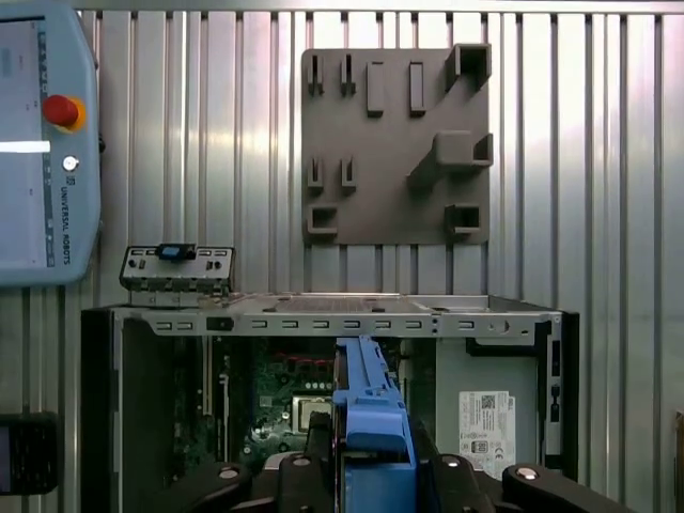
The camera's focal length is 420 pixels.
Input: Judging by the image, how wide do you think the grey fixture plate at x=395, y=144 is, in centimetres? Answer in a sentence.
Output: The real-world width of the grey fixture plate at x=395, y=144 is close to 20.1 cm.
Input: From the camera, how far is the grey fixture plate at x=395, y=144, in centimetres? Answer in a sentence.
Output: In this image, the depth of the grey fixture plate at x=395, y=144 is roughly 46.4 cm.
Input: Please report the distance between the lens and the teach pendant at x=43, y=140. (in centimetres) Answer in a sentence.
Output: From the lens, the teach pendant at x=43, y=140 is about 43.2 cm away.
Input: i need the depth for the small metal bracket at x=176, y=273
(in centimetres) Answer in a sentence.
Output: Along the camera's viewing axis, the small metal bracket at x=176, y=273 is 33.7 cm out.
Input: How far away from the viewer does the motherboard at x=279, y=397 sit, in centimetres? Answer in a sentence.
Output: The motherboard at x=279, y=397 lies at roughly 45.5 cm from the camera.
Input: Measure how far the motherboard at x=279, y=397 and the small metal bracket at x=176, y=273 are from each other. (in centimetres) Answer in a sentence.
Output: The direct distance between the motherboard at x=279, y=397 and the small metal bracket at x=176, y=273 works out to 19.2 cm.
